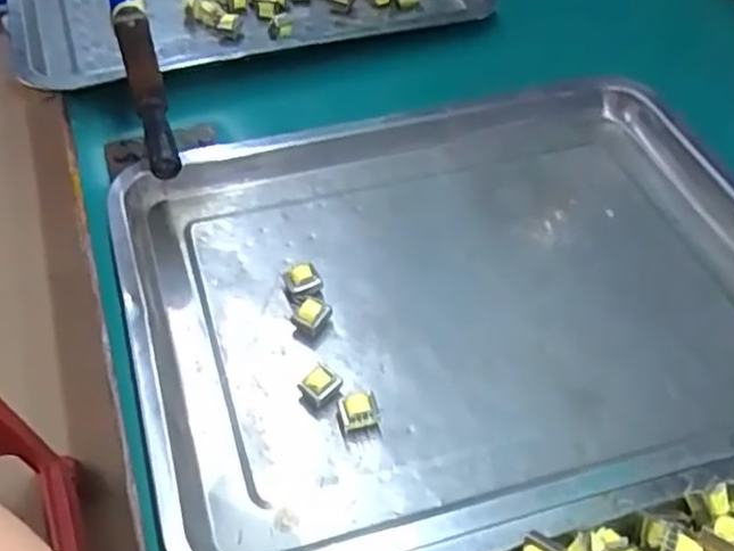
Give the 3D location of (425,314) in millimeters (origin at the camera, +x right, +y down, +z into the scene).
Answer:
(34, 24, 446)

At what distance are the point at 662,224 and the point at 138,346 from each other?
0.340 metres

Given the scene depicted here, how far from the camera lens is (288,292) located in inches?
17.69

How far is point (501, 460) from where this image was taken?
1.238ft

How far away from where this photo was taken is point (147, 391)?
376 mm

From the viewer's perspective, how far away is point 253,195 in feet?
1.625

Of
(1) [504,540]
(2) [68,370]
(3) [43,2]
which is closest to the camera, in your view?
(1) [504,540]

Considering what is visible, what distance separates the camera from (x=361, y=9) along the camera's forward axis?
0.642 metres

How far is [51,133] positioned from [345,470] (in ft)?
5.293

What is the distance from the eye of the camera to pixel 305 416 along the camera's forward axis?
396mm

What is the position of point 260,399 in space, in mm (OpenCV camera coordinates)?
(-60, 69, 400)

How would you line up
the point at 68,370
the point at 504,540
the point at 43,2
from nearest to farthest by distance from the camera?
the point at 504,540
the point at 43,2
the point at 68,370

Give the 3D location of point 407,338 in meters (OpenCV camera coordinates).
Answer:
(0.023, 0.037, 0.430)

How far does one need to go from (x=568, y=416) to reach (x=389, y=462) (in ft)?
0.326

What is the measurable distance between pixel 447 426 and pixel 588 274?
0.156 metres

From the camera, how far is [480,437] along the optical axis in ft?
1.272

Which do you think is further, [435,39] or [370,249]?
[435,39]

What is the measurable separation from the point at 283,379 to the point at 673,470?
20.2 centimetres

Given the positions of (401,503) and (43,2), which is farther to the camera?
(43,2)

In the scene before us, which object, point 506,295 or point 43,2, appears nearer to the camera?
point 506,295

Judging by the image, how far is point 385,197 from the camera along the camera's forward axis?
507 mm

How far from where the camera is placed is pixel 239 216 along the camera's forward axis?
484mm

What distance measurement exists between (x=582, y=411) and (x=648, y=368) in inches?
2.06
